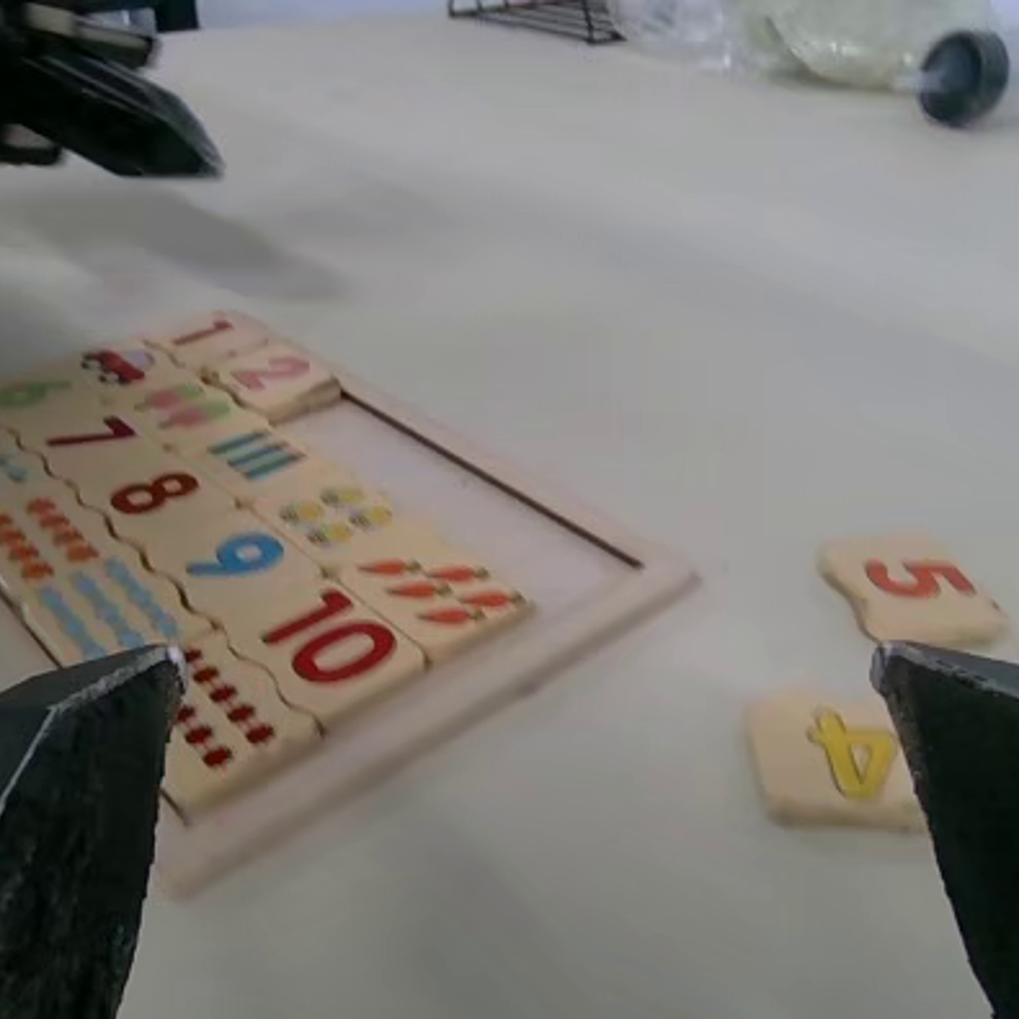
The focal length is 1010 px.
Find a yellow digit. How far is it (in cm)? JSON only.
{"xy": [860, 754], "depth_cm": 17.5}
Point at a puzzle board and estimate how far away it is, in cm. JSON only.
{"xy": [362, 581], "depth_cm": 21.5}
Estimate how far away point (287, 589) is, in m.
0.214
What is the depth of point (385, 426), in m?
0.278
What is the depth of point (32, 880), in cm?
6.8
